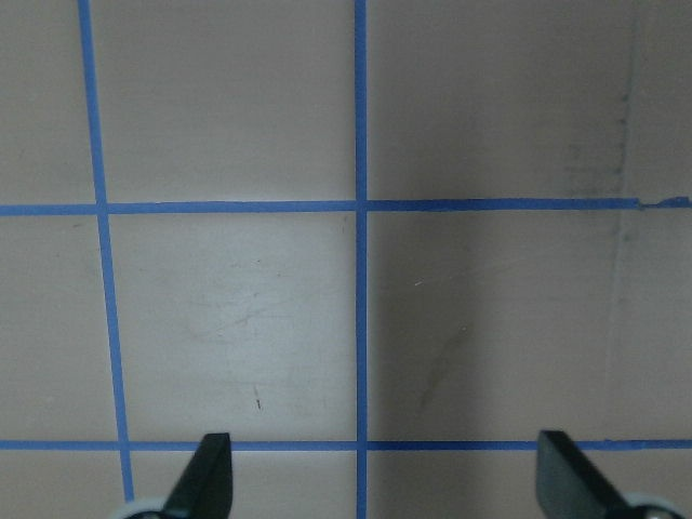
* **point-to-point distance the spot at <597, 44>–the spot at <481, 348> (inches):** 11.4
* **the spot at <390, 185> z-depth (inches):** 17.9
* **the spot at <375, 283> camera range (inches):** 18.6
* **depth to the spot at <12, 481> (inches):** 20.3
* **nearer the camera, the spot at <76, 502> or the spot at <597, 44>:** spot at <597, 44>
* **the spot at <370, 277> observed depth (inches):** 18.5
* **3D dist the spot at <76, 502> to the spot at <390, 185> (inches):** 18.1
